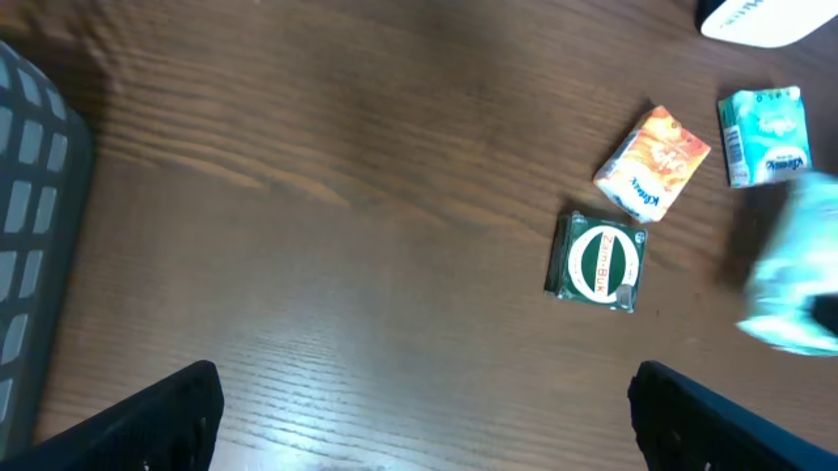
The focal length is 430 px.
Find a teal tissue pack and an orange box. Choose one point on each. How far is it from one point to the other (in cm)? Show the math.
Teal tissue pack: at (762, 138), depth: about 32.8 cm
Orange box: at (654, 162), depth: about 31.6 cm
Offset across the image: about 9.5 cm
Depth offset = 32.8 - 31.6 = 1.2 cm
Total distance = sqrt(offset across the image^2 + depth offset^2) = sqrt(9.5^2 + 1.2^2) = 9.6 cm
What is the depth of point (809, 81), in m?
0.372
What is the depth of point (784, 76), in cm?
36.9
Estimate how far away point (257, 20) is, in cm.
31.2
